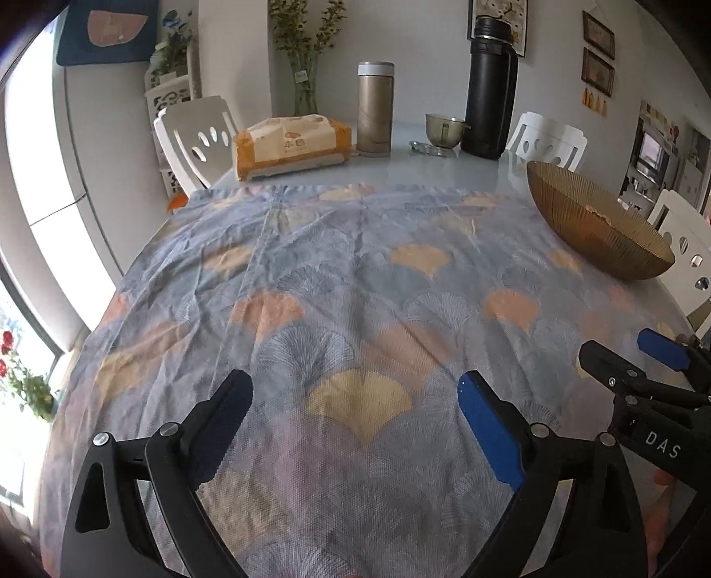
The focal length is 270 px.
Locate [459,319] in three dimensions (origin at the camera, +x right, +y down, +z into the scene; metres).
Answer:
(0.076, 0.016, 0.184)

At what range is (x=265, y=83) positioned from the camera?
0.615m

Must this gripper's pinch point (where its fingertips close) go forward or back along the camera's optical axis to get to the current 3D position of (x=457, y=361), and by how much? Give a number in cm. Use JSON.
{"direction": "forward", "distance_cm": 2.8}

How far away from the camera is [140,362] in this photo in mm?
148

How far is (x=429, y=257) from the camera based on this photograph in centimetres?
23.6

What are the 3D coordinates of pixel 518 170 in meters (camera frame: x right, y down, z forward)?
(0.403, -0.305, 0.521)

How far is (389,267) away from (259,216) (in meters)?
0.163

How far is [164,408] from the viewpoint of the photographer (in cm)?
12.6

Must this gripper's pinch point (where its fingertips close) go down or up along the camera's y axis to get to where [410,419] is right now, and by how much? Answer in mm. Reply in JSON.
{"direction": "down", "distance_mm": 30}

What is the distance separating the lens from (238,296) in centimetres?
19.6

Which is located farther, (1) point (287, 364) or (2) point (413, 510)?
(1) point (287, 364)

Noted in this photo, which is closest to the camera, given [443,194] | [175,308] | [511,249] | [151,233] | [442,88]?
[175,308]

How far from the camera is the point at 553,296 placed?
0.203 m

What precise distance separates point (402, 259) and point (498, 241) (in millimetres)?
123

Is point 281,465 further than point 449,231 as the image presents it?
No

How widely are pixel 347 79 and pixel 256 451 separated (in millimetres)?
1061

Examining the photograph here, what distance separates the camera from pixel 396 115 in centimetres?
86.5

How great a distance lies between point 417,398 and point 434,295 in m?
0.086

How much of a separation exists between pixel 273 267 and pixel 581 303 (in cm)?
28.9

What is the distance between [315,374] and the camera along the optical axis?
0.497ft

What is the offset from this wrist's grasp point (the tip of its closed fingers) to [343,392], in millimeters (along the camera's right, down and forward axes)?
(-5, 18, 13)

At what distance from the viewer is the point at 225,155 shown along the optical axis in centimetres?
62.9

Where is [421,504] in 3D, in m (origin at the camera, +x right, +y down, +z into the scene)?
(0.032, 0.098, 0.098)

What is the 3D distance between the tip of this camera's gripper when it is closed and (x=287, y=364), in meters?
0.045

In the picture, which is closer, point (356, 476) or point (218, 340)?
point (356, 476)

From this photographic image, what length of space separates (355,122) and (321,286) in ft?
2.943

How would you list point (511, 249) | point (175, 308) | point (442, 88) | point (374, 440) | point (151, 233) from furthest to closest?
point (151, 233) > point (442, 88) > point (511, 249) > point (175, 308) > point (374, 440)
